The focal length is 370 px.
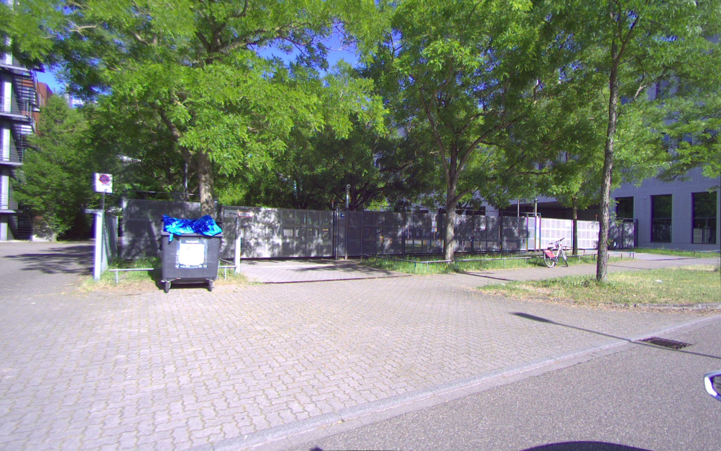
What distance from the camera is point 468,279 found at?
10.7 meters

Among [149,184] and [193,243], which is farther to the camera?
[149,184]

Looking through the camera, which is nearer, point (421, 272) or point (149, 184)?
point (421, 272)

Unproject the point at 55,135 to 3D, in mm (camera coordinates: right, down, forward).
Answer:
(-22310, -6439, 26784)

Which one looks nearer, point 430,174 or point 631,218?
point 430,174

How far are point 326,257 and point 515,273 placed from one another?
8118mm

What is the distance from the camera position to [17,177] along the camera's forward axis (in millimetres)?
25609

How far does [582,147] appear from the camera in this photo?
1239 centimetres

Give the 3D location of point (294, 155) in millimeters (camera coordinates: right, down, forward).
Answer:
(-3205, -3273, 17269)

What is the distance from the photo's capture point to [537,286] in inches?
376

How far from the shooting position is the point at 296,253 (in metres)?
16.3

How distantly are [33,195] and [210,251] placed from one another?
26.0 m

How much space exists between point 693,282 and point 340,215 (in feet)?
41.1

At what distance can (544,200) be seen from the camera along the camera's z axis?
134 ft

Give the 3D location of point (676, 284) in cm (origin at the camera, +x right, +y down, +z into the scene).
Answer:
(797, 138, 942)

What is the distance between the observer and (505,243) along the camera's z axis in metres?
23.4

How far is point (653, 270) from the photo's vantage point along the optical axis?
13.2 metres

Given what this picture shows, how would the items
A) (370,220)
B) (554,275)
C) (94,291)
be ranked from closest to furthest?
(94,291)
(554,275)
(370,220)

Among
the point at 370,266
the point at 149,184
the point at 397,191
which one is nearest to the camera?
the point at 370,266

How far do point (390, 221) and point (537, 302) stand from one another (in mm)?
11512

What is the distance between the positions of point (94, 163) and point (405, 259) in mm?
14161

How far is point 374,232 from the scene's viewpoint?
720 inches

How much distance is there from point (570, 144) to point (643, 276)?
4.46m
